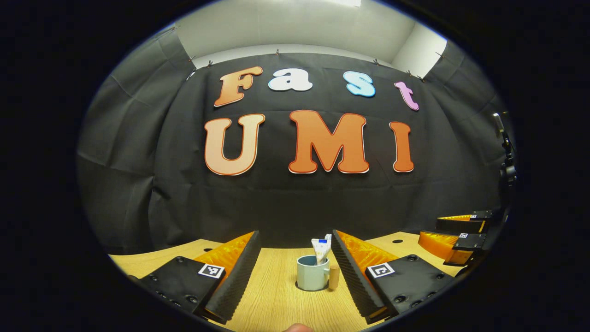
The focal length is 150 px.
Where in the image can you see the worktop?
(276, 299)

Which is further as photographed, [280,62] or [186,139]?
[280,62]

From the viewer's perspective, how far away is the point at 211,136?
1.963ft

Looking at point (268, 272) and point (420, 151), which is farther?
point (420, 151)

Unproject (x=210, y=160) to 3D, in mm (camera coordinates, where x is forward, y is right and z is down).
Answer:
(575, -370, -49)

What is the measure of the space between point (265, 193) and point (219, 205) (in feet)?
0.72

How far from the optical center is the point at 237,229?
555 mm

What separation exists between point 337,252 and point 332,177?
0.51m

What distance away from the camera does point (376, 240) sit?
22.16 inches

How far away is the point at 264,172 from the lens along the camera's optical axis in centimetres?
58.5

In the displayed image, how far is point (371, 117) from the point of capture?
2.122ft

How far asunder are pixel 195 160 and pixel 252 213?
388 mm

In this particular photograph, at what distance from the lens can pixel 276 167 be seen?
1.937 ft

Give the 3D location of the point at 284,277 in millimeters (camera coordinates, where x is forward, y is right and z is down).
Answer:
(332, -31, 367)

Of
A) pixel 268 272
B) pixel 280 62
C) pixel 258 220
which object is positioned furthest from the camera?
pixel 280 62

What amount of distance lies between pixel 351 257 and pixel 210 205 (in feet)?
2.08

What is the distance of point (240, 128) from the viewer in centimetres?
61.1

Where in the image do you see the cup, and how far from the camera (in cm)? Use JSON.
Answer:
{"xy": [311, 273], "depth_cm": 24.9}

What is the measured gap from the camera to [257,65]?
0.71m
